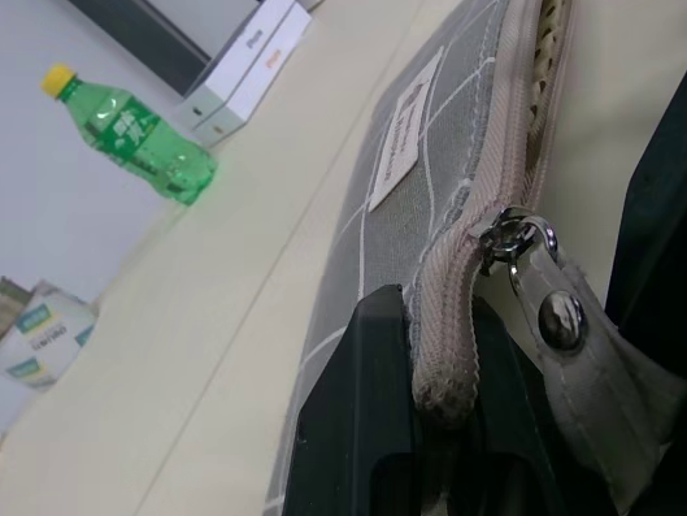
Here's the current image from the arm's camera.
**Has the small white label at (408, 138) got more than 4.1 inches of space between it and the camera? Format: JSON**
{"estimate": true}

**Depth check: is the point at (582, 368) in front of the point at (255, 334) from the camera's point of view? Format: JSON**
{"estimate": true}

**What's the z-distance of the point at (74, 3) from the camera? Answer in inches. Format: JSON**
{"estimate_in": 32.3}

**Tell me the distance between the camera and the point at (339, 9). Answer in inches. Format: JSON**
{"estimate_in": 20.4}

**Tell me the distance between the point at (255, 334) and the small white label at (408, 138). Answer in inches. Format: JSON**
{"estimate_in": 5.4}

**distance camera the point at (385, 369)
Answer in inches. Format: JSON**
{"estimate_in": 2.6}

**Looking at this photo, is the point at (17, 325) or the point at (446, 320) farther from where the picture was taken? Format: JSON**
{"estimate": "point at (17, 325)"}

